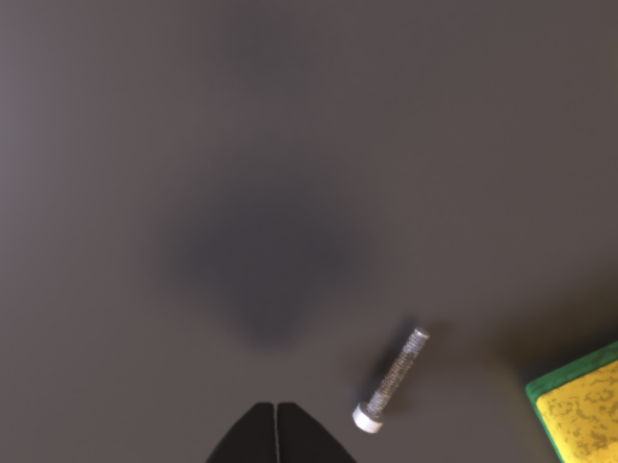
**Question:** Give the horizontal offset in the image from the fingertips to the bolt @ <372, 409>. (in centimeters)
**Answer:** 3.2 centimeters to the right.

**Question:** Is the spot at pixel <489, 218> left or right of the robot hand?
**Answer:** Right.

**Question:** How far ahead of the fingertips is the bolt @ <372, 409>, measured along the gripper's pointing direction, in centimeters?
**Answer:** 1.3 centimeters.

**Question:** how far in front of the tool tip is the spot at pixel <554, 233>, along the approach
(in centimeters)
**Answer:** 1.9 centimeters.

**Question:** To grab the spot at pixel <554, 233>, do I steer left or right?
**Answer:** Right.

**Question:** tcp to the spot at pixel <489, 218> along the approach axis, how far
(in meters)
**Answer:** 0.019 meters.

